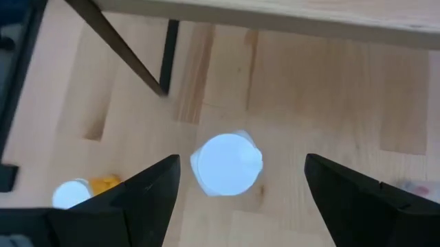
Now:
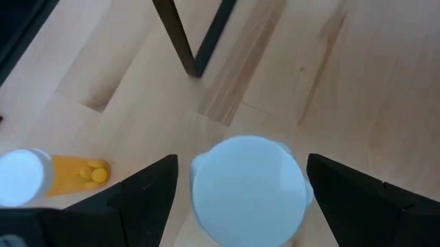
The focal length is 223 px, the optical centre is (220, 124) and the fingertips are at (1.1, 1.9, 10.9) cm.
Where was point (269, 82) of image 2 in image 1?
[218, 85]
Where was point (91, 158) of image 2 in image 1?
[105, 176]
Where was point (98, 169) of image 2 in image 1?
[112, 182]
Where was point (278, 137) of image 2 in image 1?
[235, 123]
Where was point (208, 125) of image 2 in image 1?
[184, 127]
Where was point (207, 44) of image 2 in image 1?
[164, 70]
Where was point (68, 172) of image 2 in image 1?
[98, 190]
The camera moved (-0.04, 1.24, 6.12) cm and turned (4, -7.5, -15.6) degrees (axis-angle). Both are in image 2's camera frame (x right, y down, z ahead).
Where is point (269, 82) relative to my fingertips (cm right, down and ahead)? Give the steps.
In image 1: (218, 85)
Lens distortion: small
Without the rotation = (218, 85) rotated by (-4, 7.5, 15.6) degrees = (255, 105)
Shift in y = 105 - 82 = 23 px
Pixels from centre = 105 - 124 = -19 px
Depth = (focal length * move down - pixels from centre * move ahead) / shift = (223 * 1.24 - (-19) * 6.12) / 23 = (276.52 - (-116.28)) / 23 = 392.8 / 23 = 17.1 cm
Right of the camera = (x - centre x) * depth / focal length = (269 - 220) * 17.1 / 223 = 3.8 cm
Down from the camera = (y - centre y) * depth / focal length = (82 - 124) * 17.1 / 223 = -3.2 cm
Offset = (right, down, depth) - fingertips = (3.8, -3.2, 17.1) - (1.1, 1.9, 10.9) = (2.7, -5.1, 6.2) cm
Between the fingers? no
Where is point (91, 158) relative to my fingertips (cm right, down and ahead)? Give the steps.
In image 1: (105, 176)
Lens distortion: small
Without the rotation = (105, 176) rotated by (-4, 7.5, 15.6) degrees = (127, 161)
Shift in x = 127 - 91 = 36 px
Pixels from centre = 127 - 220 = -93 px
Depth = (focal length * move right - pixels from centre * move ahead) / shift = (223 * (-0.04) - (-93) * 6.12) / 36 = (-8.92 - (-569.16)) / 36 = 560.24 / 36 = 15.6 cm
Right of the camera = (x - centre x) * depth / focal length = (91 - 220) * 15.6 / 223 = -9.0 cm
Down from the camera = (y - centre y) * depth / focal length = (158 - 124) * 15.6 / 223 = 2.4 cm
Offset = (right, down, depth) - fingertips = (-9.0, 2.4, 15.6) - (1.1, 1.9, 10.9) = (-10.1, 0.5, 4.7) cm
Between the fingers? no
